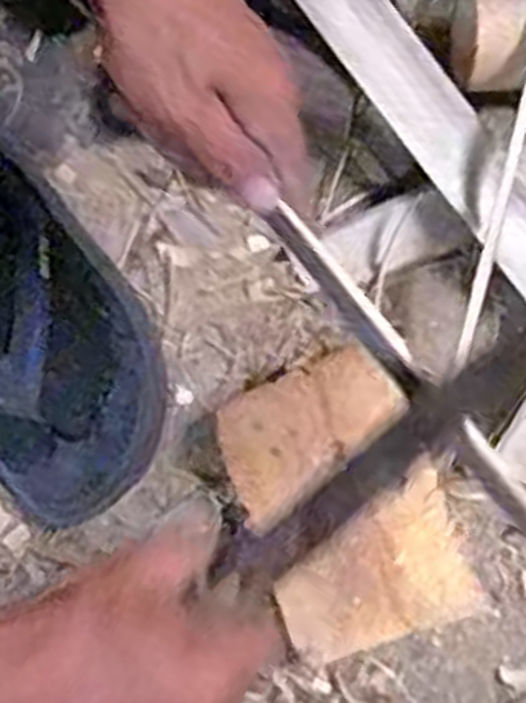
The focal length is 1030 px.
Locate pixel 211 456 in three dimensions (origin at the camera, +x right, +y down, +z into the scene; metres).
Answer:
(-0.032, 0.064, 0.652)

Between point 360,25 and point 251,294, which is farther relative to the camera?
point 251,294

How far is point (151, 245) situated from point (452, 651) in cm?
31.1

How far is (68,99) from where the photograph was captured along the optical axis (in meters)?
0.67

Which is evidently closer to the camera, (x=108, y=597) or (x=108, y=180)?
(x=108, y=597)

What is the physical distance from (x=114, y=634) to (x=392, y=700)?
0.894 ft

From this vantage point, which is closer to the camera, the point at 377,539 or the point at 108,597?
the point at 108,597

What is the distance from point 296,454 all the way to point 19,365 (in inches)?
6.80

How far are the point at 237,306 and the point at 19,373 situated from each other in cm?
14.1

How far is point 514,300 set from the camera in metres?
0.62

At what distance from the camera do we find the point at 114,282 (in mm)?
650

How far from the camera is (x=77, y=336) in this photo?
0.63 metres

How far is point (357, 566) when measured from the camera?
1.976 feet

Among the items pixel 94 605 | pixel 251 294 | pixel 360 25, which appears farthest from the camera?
pixel 251 294

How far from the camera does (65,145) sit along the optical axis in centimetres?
67.4

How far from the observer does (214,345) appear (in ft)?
2.15

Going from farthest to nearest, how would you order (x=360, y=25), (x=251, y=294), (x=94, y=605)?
(x=251, y=294) → (x=360, y=25) → (x=94, y=605)

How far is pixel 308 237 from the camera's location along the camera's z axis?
45.4cm

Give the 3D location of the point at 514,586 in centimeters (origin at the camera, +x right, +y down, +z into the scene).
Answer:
(15.2, 14.0, 63.5)

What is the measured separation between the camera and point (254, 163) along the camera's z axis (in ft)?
1.41

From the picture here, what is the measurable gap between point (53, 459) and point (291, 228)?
0.804 ft

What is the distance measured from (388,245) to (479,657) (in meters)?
0.25

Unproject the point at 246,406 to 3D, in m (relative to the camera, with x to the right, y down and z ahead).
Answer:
(-0.010, 0.032, 0.616)
